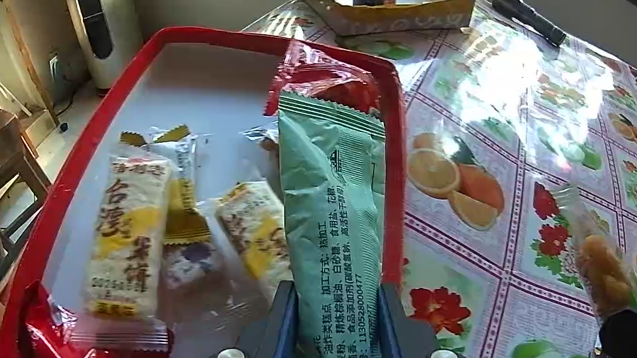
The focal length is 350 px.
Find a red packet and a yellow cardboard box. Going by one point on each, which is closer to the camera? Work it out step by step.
Red packet: pixel (324, 82), depth ~ 20.8 cm
Yellow cardboard box: pixel (398, 19), depth ~ 34.8 cm
Comparison: 20.8 < 34.8
Closer: red packet
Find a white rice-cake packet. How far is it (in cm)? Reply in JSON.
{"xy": [127, 237], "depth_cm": 13.3}
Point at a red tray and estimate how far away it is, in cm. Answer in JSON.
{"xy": [77, 169], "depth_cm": 18.1}
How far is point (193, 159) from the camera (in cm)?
18.9
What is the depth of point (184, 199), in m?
0.170
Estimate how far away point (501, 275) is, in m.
0.222
